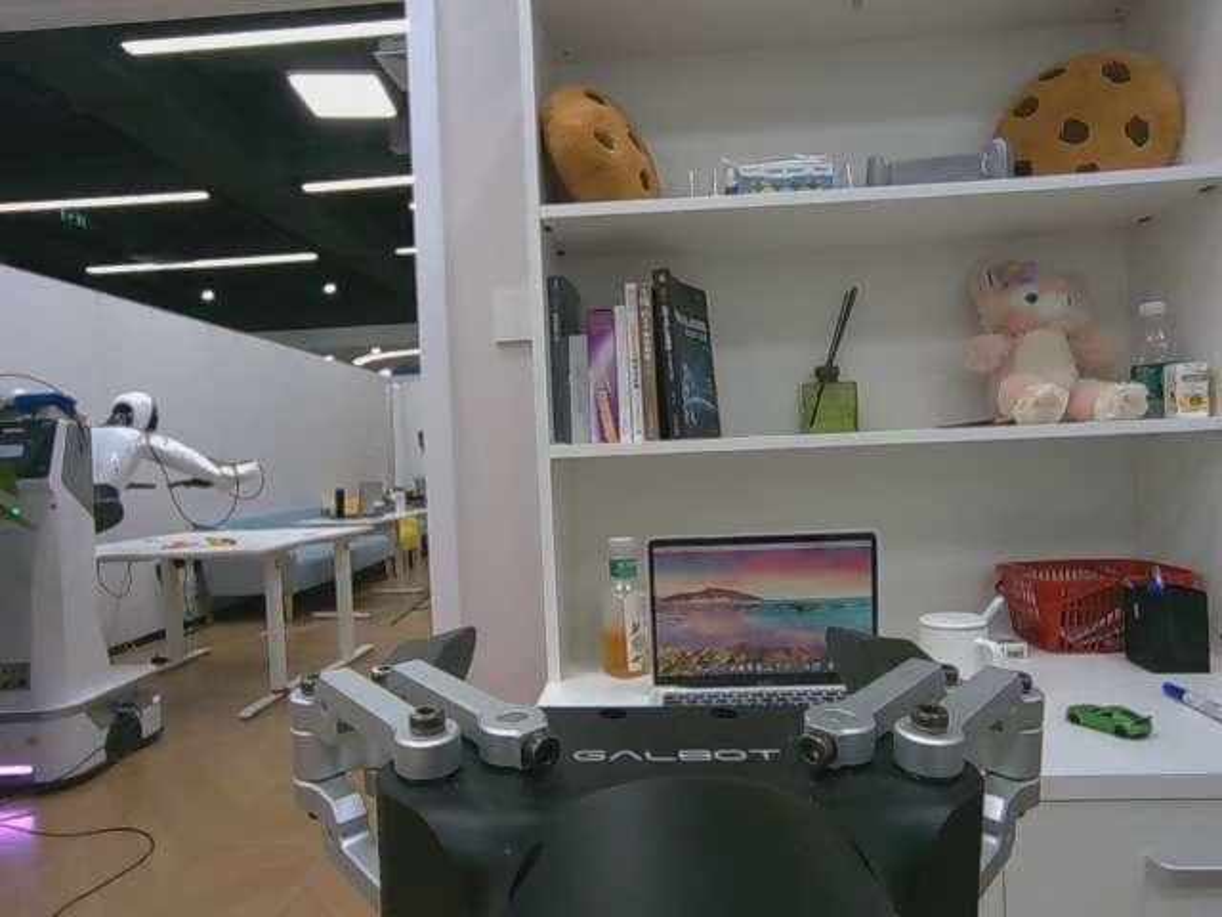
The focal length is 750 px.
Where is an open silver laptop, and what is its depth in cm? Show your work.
Position in the image: (764, 608)
Endpoints: (649, 612), (876, 608)
Span in the image = √((876 − 649)² + (612 − 608)²) = 227 px
Actual span ≈ 30.0 cm
Distance = focal length × actual span ÷ span in the image = 750 × 30.0 ÷ 227 = 99.1 cm
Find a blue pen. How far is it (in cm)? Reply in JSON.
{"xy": [1194, 702], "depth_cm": 90.2}
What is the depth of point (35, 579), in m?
2.644
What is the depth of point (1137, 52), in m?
1.210
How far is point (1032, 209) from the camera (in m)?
1.124
